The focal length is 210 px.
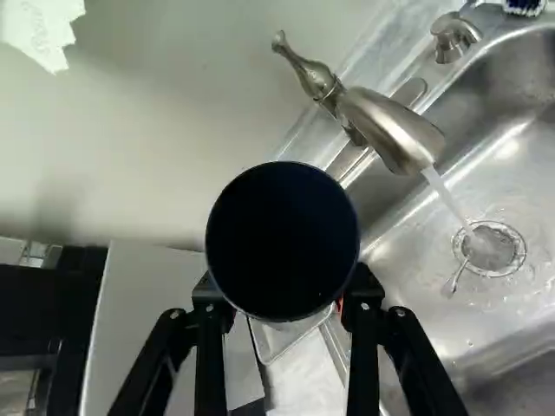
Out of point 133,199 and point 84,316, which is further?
point 133,199

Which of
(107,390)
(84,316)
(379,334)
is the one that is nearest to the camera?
(379,334)

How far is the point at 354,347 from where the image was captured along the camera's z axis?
0.101 m

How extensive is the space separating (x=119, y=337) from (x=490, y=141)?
80.2cm

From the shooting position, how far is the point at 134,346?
33.3cm

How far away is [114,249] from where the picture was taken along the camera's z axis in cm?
42.0

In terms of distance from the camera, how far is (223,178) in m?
0.505

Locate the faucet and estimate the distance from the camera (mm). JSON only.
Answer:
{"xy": [388, 130], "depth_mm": 188}

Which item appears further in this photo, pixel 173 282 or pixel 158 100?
pixel 173 282

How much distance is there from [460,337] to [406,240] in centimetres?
21.4

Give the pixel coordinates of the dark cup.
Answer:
(283, 240)

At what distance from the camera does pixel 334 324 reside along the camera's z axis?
1.254ft

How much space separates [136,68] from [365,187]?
0.460m

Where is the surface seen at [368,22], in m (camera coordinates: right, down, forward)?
(0.153, -0.365, 0.383)

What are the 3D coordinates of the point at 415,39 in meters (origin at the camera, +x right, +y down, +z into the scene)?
(0.254, -0.349, 0.401)

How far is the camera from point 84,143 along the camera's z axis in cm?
35.4

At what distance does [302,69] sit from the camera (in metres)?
0.299

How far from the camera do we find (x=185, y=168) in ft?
1.488

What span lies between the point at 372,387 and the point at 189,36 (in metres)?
0.450
